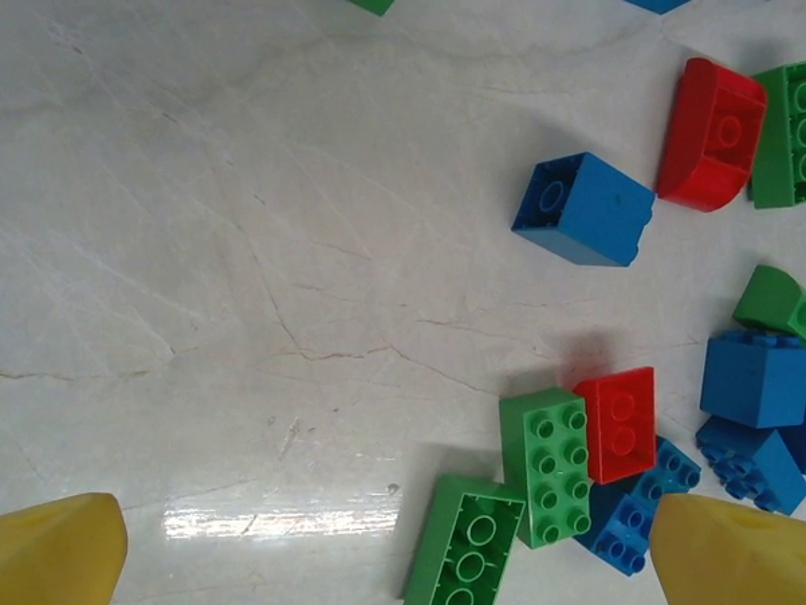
Q1. If the green brick at (474, 519) were pushed sideways until it fit snugly against the small green lego at (774, 302), which way would it travel in the photo, left or right?
A1. Right

Q2. Reading the photo as a north-up map, which of the blue lego at (584, 211) or the green brick at (474, 519) would you reach first when walking in from its northern edge?
A2. The blue lego

Q3. If the photo were rotated 90 degrees clockwise, which would be further left: the green brick at (474, 519) or the small green lego at (774, 302)?
A3. The green brick

Q4. Poking the small green lego at (774, 302) so it moves away from the image's vertical centre line: left or right side?
A4. Left

